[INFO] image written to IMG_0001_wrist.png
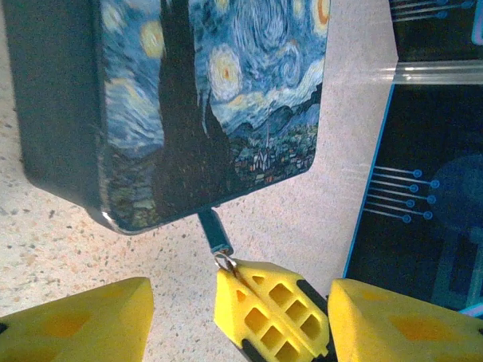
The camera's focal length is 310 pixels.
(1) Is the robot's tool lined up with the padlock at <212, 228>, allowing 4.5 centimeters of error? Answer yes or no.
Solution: yes
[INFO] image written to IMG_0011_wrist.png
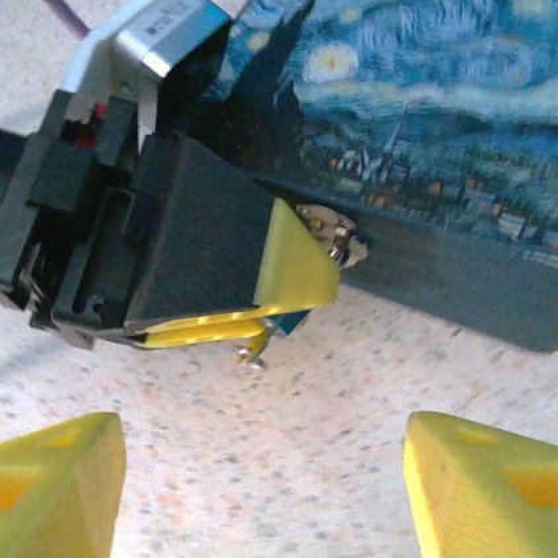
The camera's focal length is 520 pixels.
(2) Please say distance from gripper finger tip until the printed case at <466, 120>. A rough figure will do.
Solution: 13 centimeters
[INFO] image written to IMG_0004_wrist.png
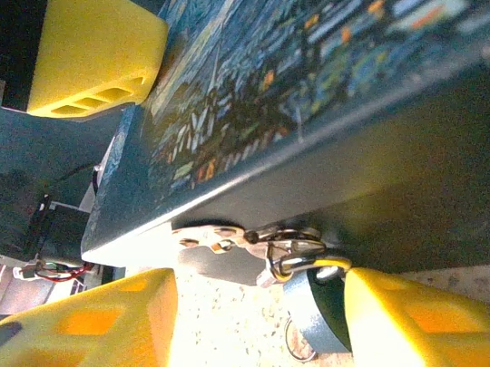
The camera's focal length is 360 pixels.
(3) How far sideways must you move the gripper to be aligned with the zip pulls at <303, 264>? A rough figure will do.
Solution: right by 1 centimeter
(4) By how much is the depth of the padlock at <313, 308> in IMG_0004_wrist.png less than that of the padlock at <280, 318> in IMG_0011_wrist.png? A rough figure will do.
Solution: 7 centimeters
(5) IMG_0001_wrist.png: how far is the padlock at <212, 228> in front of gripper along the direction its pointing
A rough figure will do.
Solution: 7 centimeters
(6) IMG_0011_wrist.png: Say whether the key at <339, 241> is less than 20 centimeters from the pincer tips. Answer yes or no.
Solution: yes
